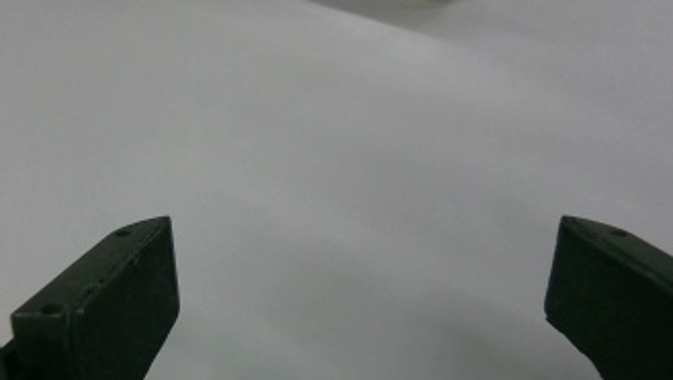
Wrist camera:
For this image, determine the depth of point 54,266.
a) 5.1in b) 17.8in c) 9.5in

a)

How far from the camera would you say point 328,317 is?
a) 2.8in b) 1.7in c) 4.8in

c)

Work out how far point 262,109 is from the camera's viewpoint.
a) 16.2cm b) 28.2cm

a)

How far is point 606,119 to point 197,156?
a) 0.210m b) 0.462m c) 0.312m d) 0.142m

d)

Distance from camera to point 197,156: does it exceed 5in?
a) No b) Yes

b)

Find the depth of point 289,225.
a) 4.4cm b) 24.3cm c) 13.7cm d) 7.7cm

c)

